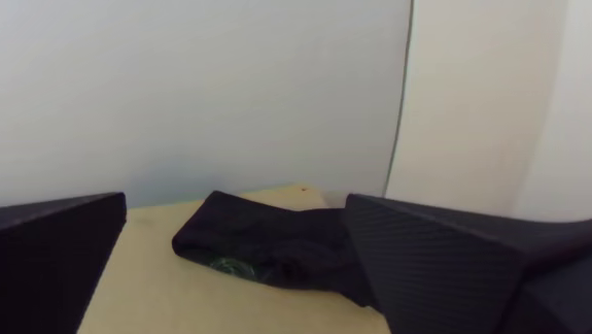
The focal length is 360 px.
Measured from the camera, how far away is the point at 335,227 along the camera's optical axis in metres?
0.505

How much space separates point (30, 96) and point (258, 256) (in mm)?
447

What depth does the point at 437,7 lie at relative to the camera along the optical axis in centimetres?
70.2

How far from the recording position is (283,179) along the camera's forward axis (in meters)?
0.755

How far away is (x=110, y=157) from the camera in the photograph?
567 millimetres

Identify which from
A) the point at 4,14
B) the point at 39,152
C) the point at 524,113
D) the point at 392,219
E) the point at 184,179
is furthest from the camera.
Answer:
the point at 524,113

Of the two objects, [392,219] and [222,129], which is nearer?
[392,219]

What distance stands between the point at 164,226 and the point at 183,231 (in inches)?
3.15

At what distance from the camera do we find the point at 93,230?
0.080m

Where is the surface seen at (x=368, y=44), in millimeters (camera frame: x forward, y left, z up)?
(685, -153, 243)

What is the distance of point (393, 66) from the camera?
29.11 inches

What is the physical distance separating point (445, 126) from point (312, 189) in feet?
1.548

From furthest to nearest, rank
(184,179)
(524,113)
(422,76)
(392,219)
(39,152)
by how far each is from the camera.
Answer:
(524,113) > (422,76) > (184,179) > (39,152) > (392,219)

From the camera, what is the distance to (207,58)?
560 millimetres

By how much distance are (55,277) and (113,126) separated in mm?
553

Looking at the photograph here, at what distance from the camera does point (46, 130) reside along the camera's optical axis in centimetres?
49.3

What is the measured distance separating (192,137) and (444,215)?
1.935 feet

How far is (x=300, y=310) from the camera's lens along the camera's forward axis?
430 millimetres

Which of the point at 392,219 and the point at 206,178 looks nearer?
the point at 392,219

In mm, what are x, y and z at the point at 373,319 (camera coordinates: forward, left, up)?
(421, -104, -197)

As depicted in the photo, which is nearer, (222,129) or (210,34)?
(210,34)

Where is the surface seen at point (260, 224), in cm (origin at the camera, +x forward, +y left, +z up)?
(51.5, 5.0, -8.4)

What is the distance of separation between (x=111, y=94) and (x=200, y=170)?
223mm
